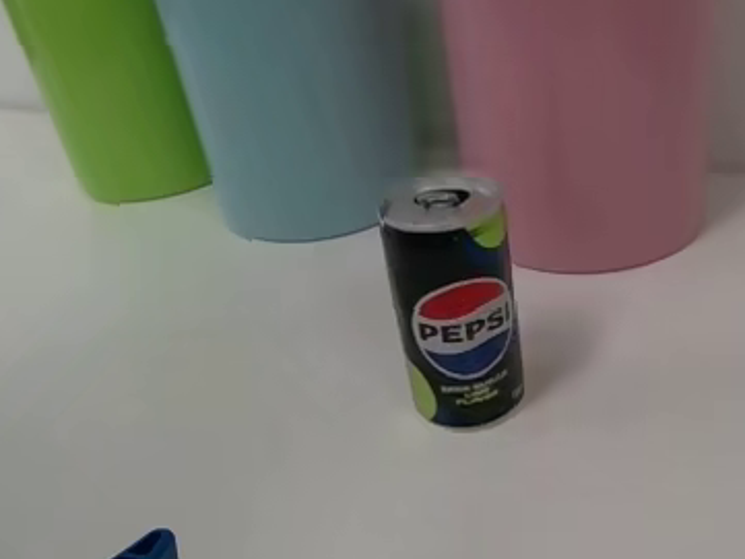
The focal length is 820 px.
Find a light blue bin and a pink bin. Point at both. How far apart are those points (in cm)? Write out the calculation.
Light blue bin: at (281, 17), depth ≈ 47.0 cm
Pink bin: at (576, 5), depth ≈ 38.8 cm
Gap in the image plane ≈ 16.3 cm
Depth gap = 47.0 − 38.8 = 8.2 cm
Straight-line distance = √(gap in the image plane² + depth gap²) = √(16.3² + 8.2²) = 18.2 cm
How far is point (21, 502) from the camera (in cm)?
35.4
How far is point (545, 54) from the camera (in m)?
0.404
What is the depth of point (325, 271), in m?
0.508
